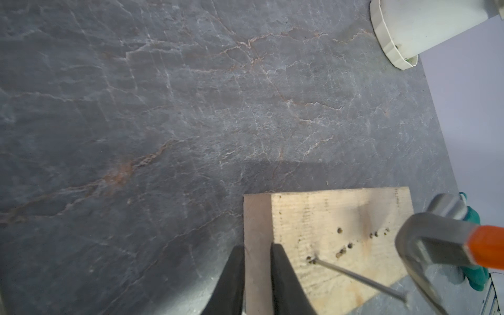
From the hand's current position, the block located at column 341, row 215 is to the right.
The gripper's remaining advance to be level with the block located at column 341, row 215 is 0.035 metres.
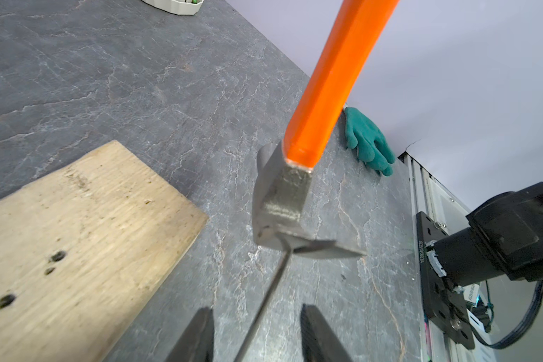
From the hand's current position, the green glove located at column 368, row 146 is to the right.
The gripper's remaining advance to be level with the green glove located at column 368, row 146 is 0.327 metres.
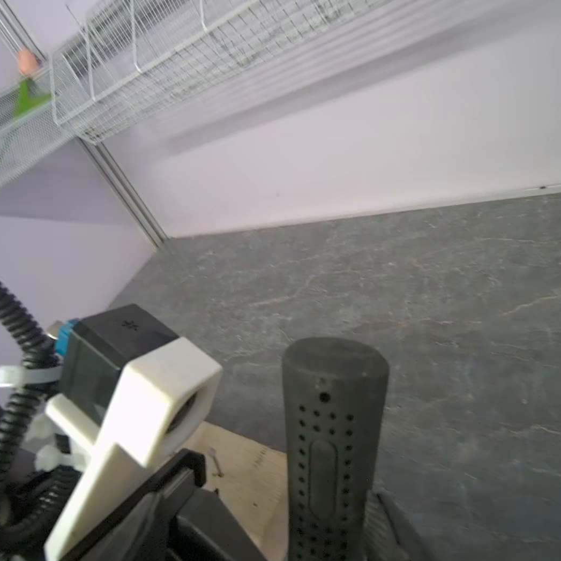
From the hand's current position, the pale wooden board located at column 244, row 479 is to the left.
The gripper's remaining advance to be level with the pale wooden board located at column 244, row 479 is 0.158 metres.
